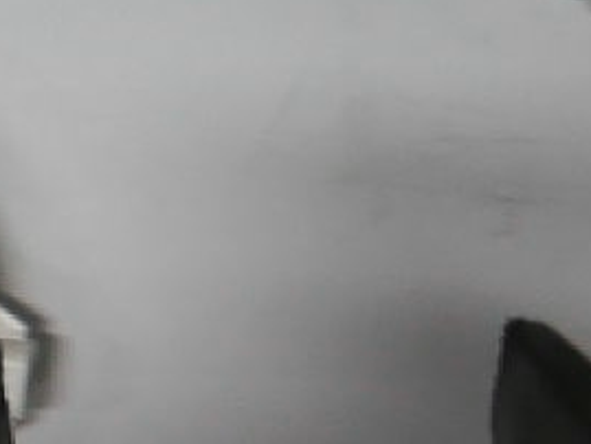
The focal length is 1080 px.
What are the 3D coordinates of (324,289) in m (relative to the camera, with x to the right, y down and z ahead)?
(0.007, 0.015, 0.255)

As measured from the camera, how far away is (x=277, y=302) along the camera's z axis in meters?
0.254

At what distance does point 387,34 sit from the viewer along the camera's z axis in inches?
9.99

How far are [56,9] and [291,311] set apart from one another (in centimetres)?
8.9

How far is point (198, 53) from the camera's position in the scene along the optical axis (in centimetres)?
25.1

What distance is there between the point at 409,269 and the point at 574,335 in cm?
4.1

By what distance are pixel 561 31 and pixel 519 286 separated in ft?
0.199

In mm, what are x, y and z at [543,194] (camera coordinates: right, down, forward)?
(58, -7, 258)

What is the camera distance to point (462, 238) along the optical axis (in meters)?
0.257

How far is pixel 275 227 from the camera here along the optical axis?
0.254 metres

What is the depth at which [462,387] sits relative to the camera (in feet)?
0.846

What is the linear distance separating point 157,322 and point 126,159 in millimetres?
38

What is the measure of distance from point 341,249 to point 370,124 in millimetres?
30

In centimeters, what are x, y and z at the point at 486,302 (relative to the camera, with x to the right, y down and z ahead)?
(4.4, 1.8, 25.8)

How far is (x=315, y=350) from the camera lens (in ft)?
0.837

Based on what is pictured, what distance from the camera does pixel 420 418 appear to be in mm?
257

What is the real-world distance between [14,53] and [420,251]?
10.6 centimetres

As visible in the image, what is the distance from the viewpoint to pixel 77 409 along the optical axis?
252 mm
